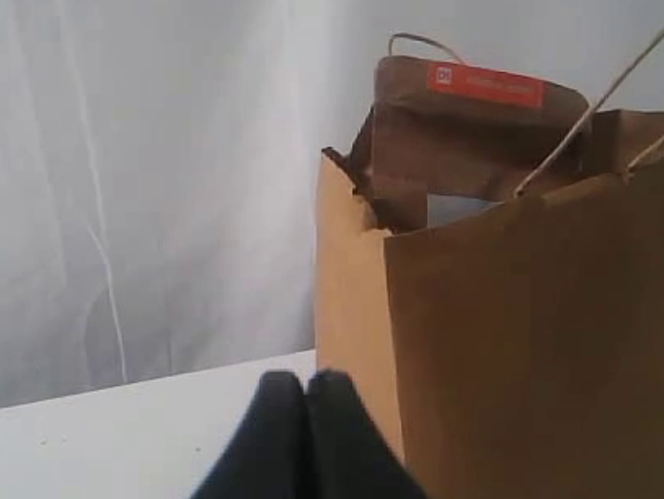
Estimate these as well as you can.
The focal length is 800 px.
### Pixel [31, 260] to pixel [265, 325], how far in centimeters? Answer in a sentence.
My estimate is 24.1 centimeters.

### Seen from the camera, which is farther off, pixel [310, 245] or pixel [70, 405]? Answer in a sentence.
Pixel [310, 245], it's more distant.

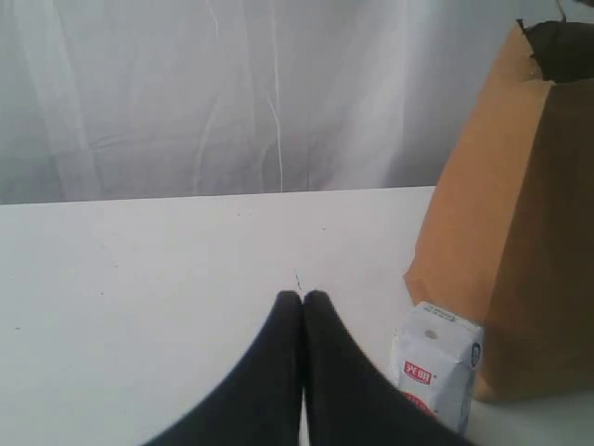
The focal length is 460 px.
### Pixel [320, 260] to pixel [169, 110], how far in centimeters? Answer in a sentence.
My estimate is 36.3 centimeters.

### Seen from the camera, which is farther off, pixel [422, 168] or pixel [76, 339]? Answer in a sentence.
Pixel [422, 168], it's more distant.

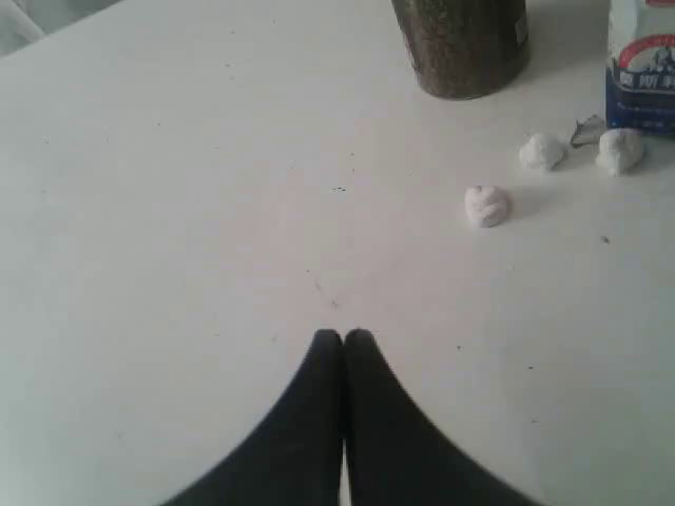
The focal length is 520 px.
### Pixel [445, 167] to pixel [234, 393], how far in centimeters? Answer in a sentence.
My estimate is 16.6 centimeters.

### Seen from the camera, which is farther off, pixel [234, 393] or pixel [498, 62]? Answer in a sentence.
Pixel [498, 62], it's more distant.

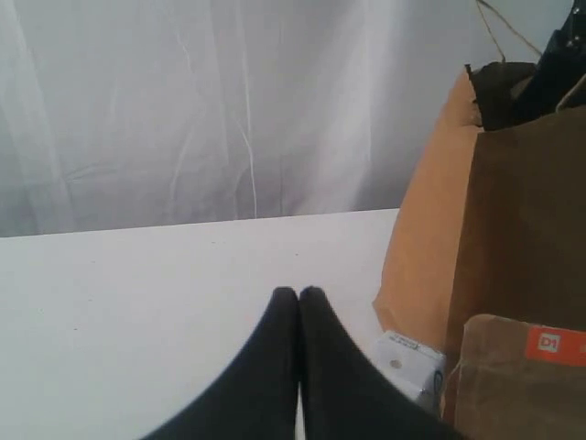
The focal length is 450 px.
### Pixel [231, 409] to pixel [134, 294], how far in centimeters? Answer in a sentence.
My estimate is 50.3 centimeters.

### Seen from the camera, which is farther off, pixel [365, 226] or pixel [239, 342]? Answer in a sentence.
Pixel [365, 226], it's more distant.

